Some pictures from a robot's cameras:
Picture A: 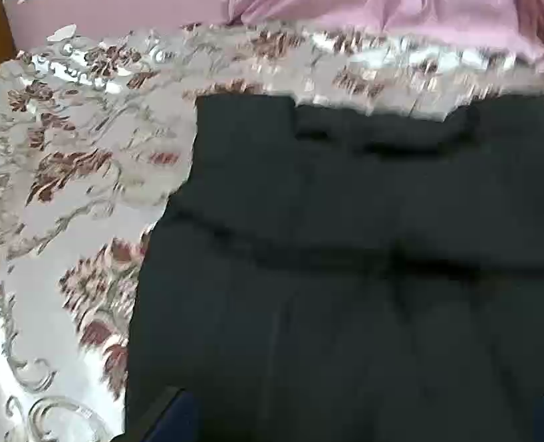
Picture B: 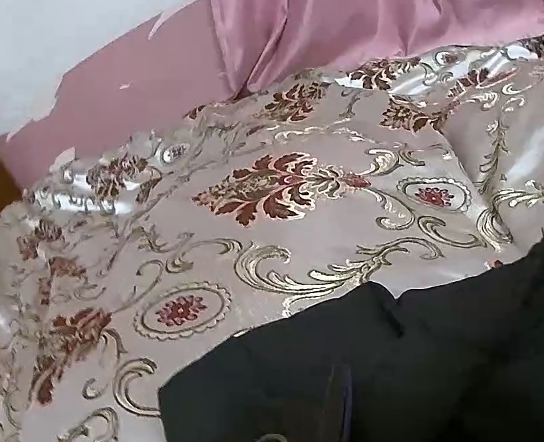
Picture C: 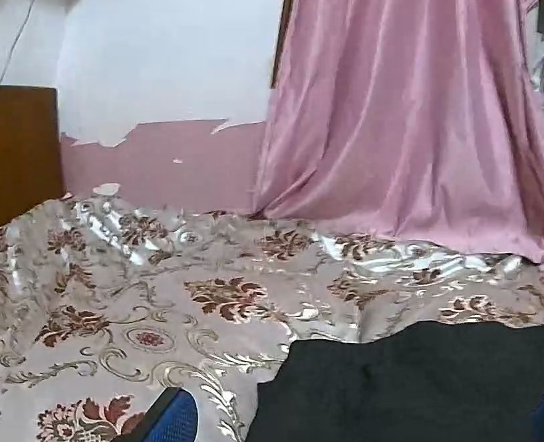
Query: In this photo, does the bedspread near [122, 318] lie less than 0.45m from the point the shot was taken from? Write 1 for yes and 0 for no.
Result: 0
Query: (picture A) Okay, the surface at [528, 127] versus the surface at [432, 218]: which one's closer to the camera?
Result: surface at [432, 218]
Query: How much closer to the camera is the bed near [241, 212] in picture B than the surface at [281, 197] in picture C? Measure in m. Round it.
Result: 0.97
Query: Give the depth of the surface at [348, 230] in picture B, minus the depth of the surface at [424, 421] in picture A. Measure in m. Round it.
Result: 0.13
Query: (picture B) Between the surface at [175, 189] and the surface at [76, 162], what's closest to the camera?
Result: surface at [175, 189]
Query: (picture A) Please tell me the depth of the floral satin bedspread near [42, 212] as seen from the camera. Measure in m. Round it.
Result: 0.42
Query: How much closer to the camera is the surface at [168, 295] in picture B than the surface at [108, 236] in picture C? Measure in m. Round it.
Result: 0.83
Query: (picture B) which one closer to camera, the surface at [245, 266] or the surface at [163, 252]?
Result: surface at [245, 266]
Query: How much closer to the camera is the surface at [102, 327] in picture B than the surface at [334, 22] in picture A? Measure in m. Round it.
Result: 0.84
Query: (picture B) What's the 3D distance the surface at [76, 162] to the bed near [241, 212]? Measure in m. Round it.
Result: 0.85
